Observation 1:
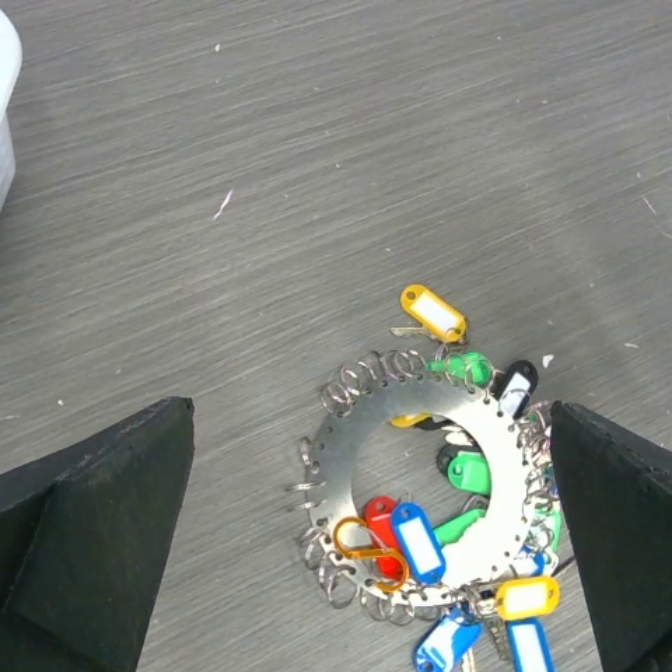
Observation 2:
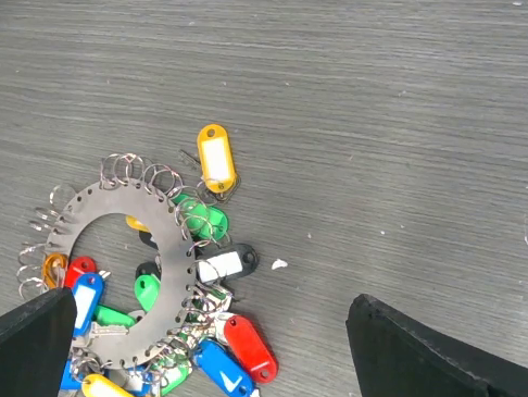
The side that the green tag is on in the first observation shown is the right.
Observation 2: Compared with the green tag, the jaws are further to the right in the image.
